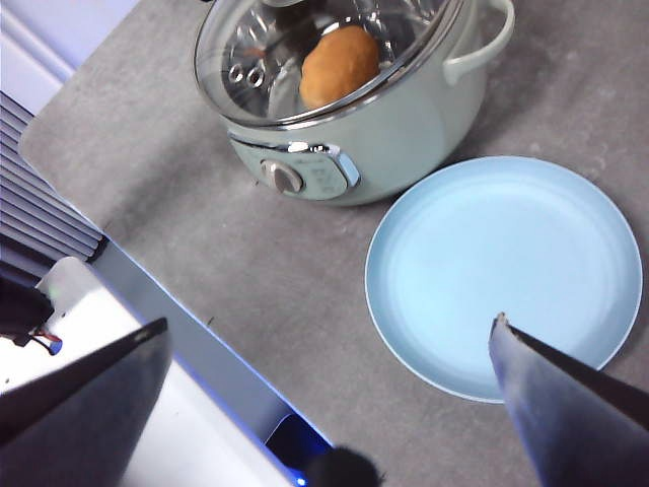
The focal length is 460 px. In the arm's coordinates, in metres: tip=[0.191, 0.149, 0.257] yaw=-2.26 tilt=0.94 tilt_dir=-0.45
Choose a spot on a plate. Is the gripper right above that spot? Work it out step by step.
Plate: pixel (504, 269)
Going straight down, the gripper lands at: (435, 441)
Offset right in the image ≈ 0.070 m
Offset up in the image ≈ 0.124 m
Image right, in the arm's axes = (cos(yaw), sin(yaw)) = (cos(-2.26), sin(-2.26)) = (-0.636, -0.772)
Image up, in the arm's axes = (-sin(yaw), cos(yaw)) = (0.772, -0.636)
Move = offset right × image right + offset up × image up = 0.070 × (-0.636, -0.772) + 0.124 × (0.772, -0.636) = (0.051, -0.133) m
Target = tip + move = (0.191, 0.149) + (0.051, -0.133) = (0.242, 0.016) m
Distance to move = √(0.051² + (-0.133)²) = 0.142 m
Lined up (within 0.02 m)? 0.142 ≥ 0.02, so no
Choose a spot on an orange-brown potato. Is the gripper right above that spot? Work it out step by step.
Orange-brown potato: pixel (338, 63)
Going straight down, the gripper lands at: (435, 441)
Offset right in the image ≈ -0.037 m
Offset up in the image ≈ 0.286 m
Image right, in the arm's axes = (cos(yaw), sin(yaw)) = (cos(-2.26), sin(-2.26)) = (-0.636, -0.772)
Image up, in the arm's axes = (-sin(yaw), cos(yaw)) = (0.772, -0.636)
Move = offset right × image right + offset up × image up = -0.037 × (-0.636, -0.772) + 0.286 × (0.772, -0.636) = (0.244, -0.153) m
Target = tip + move = (0.191, 0.149) + (0.244, -0.153) = (0.435, -0.004) m
Distance to move = √(0.244² + (-0.153)²) = 0.288 m
Lined up (within 0.02 m)? 0.288 ≥ 0.02, so no
